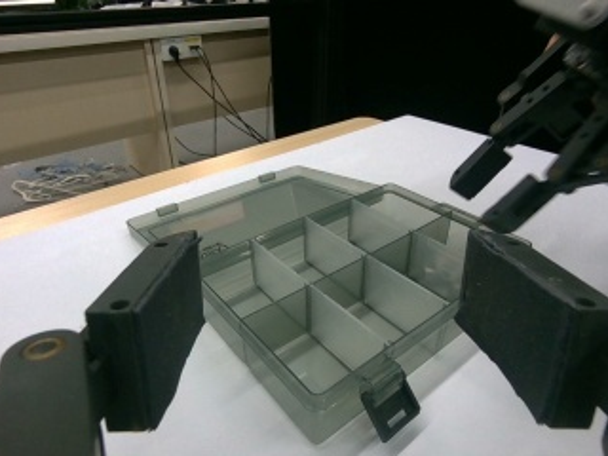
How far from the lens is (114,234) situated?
14.66 inches

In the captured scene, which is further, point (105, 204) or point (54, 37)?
point (54, 37)

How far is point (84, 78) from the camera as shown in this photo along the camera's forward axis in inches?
55.42

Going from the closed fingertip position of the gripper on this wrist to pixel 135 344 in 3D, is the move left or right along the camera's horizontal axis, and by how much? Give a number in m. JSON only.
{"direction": "left", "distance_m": 0.036}

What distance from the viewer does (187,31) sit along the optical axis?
1.495 meters

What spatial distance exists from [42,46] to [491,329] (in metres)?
1.578

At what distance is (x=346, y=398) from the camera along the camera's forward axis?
0.192m

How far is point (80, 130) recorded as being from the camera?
1486mm

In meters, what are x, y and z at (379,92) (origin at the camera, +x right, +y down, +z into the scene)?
(0.237, -0.429, 1.305)

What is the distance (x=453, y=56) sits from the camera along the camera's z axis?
1.058 metres

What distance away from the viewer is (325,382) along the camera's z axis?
0.233 metres

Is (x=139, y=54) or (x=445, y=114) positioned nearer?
(x=445, y=114)

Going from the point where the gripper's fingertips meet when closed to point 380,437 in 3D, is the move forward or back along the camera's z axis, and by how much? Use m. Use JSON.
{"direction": "forward", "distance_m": 0.080}

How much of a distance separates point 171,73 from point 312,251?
4.856 ft

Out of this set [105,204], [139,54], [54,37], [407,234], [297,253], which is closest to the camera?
[407,234]

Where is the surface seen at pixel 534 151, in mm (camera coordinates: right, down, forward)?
(295, -98, 528)

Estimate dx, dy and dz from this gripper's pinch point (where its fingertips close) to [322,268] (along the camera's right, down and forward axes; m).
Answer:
(0.005, 0.024, 0.203)

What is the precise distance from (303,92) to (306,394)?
139.4 centimetres

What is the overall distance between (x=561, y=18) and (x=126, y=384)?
0.806ft

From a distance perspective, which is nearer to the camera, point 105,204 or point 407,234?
point 407,234

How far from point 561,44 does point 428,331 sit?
0.611ft

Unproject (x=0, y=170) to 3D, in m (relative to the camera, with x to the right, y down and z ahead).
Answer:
(-1.610, -0.308, 2.159)

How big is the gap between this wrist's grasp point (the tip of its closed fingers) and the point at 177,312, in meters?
0.046

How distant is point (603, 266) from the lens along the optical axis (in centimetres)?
33.1

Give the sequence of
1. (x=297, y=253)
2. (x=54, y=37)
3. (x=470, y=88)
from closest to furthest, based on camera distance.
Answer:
(x=297, y=253)
(x=470, y=88)
(x=54, y=37)

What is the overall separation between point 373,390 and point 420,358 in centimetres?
5.2

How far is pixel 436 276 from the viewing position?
0.957 ft
